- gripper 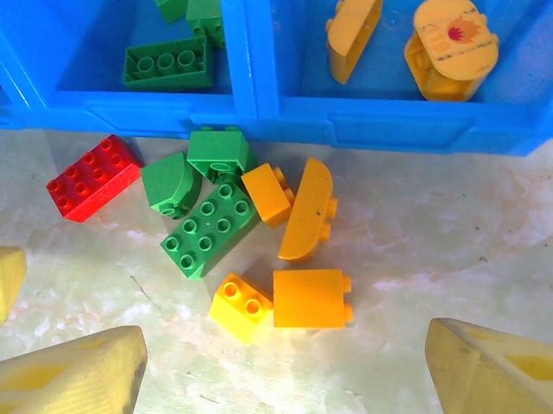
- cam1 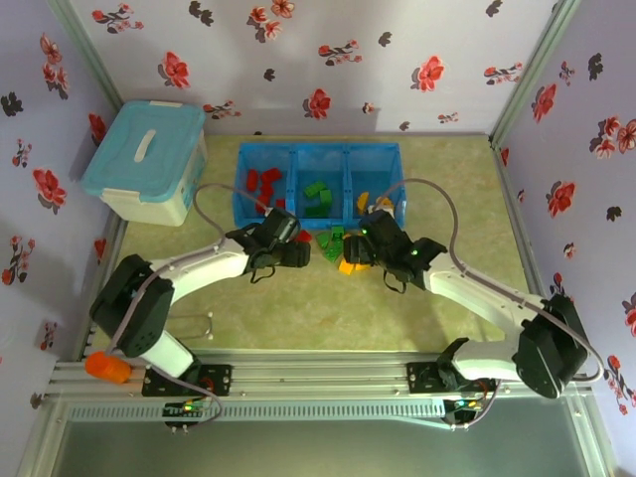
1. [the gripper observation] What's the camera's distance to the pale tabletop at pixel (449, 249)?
0.209 meters
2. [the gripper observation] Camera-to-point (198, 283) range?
0.229 meters
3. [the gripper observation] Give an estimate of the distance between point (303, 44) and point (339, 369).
0.219 meters
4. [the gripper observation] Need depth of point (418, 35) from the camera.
0.211 meters
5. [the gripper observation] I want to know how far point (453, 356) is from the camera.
0.080 meters
